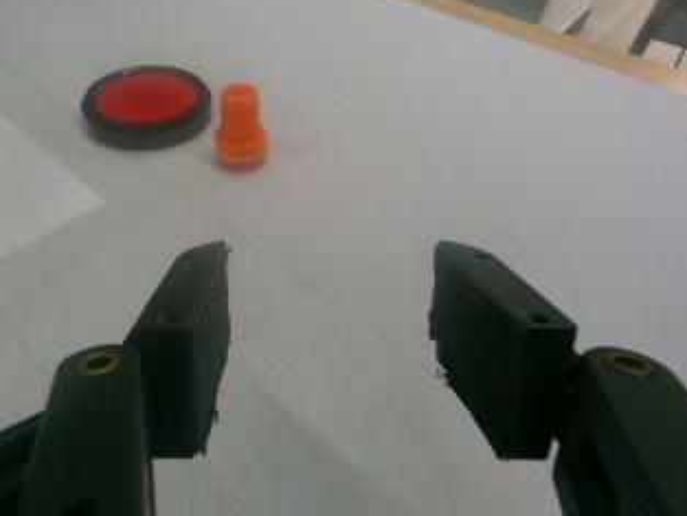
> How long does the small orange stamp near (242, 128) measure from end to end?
about 4.0 centimeters
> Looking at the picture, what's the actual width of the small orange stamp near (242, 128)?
about 2.1 centimeters
